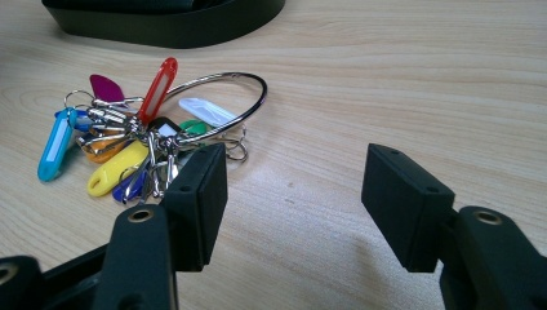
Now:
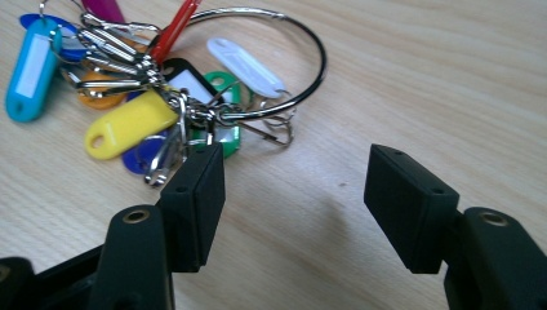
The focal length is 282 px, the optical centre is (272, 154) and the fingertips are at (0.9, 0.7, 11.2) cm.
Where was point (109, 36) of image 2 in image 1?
[109, 110]
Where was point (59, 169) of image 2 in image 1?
[67, 209]
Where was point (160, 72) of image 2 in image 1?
[144, 127]
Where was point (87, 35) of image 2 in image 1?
[93, 111]
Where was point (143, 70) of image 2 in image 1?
[129, 125]
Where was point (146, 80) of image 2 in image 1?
[129, 130]
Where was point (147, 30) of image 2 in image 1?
[136, 102]
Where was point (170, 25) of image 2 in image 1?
[150, 90]
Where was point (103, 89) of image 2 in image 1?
[103, 146]
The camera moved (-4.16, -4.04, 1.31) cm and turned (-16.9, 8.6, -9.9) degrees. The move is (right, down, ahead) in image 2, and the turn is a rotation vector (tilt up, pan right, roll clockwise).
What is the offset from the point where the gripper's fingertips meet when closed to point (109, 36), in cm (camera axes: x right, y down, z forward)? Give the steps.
Match in image 1: (109, 110)
Lens distortion: small
Without the rotation = (109, 110) rotated by (16.9, -8.6, 9.9) degrees = (42, -33)
Disparity in y = -33 - 36 = -69 px
Pixels from centre = -33 - 154 = -187 px
Depth = (focal length * move down - pixels from centre * move ahead) / disparity = (282 * (-4.04) - (-187) * 1.31) / (-69) = (-1139.28 - (-244.97)) / (-69) = -894.31 / (-69) = 13.0 cm
Right of the camera ≈ -7.7 cm
Down from the camera ≈ -5.5 cm
From the fingertips = (right, down, depth) - fingertips = (-7.7, -5.5, 13.0) - (0.9, 0.7, 11.2) = (-8.6, -6.2, 1.8) cm
Would the fingertips close on that exact spot? no
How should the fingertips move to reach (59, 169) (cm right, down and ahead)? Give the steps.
Match in image 1: (67, 209)
Lens distortion: small
Without the rotation = (67, 209) rotated by (16.9, -8.6, 9.9) degrees = (-7, 82)
Disparity in y = 82 - 169 = -87 px
Pixels from centre = 82 - 154 = -72 px
Depth = (focal length * move down - pixels from centre * move ahead) / disparity = (282 * (-4.04) - (-72) * 1.31) / (-87) = (-1139.28 - (-94.32)) / (-87) = -1044.96 / (-87) = 12.0 cm
Right of the camera ≈ -9.2 cm
Down from the camera ≈ 0.7 cm
From the fingertips = (right, down, depth) - fingertips = (-9.2, 0.7, 12.0) - (0.9, 0.7, 11.2) = (-10.1, 0.0, 0.8) cm
Would the fingertips close on that exact spot? no
